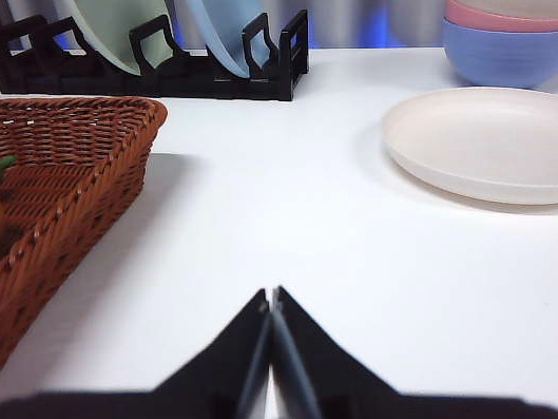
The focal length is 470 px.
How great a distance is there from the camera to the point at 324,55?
2.352 feet

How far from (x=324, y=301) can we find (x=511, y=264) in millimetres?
119

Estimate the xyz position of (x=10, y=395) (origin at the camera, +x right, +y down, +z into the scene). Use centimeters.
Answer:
(-13.2, 9.2, 23.3)

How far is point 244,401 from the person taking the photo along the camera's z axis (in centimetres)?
8.4

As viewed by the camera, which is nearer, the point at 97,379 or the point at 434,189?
the point at 97,379

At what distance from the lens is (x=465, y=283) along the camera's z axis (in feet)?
0.934

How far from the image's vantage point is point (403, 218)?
0.344 metres

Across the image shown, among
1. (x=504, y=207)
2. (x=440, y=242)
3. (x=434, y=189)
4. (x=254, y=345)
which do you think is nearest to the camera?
(x=254, y=345)

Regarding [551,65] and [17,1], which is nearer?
[551,65]

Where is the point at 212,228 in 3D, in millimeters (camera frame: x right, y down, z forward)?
(-49, 14, 347)

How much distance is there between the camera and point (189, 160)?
0.443m

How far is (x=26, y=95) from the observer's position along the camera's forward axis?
2.082 ft

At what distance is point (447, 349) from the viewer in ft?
0.803

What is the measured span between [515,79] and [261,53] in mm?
297

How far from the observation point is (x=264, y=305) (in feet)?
0.382

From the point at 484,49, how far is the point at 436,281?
0.318 metres

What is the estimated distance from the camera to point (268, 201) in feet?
1.235

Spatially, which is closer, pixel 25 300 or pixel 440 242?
pixel 25 300

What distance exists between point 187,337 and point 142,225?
0.403 feet

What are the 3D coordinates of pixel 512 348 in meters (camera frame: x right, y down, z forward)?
(0.118, 0.070, 0.243)

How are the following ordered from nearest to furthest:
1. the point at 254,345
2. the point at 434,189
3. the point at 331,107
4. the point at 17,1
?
the point at 254,345 < the point at 434,189 < the point at 331,107 < the point at 17,1

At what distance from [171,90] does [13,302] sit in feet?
1.320

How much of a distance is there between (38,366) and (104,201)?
0.113 meters
